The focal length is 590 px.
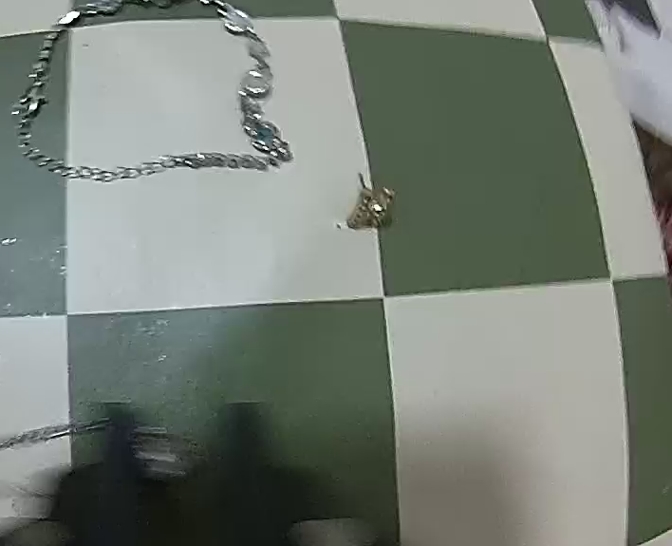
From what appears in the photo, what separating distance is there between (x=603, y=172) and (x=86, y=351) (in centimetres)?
15.6

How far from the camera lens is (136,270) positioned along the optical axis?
12.7 centimetres

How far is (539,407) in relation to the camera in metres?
0.146

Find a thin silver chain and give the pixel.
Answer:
(17, 442)

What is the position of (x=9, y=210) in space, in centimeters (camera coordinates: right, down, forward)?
(-7.6, -1.5, 12.2)

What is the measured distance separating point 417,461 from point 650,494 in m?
0.083

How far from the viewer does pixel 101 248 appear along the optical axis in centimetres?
12.6

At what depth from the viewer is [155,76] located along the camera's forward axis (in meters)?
0.139

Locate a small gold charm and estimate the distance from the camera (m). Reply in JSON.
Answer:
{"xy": [371, 209], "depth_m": 0.144}

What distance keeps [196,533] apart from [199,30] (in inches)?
4.97

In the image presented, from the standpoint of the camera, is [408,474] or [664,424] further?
[664,424]

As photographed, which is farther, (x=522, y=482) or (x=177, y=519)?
(x=522, y=482)

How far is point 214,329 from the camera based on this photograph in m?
0.129

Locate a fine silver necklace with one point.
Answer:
(248, 72)

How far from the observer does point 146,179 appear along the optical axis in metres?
0.133

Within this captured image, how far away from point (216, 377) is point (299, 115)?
6.8 cm

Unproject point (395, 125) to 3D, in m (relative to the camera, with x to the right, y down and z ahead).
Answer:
(0.017, -0.038, 0.153)

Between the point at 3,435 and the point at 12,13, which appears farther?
the point at 12,13

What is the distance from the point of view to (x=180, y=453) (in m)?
0.121

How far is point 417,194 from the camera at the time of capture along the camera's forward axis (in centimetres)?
14.9
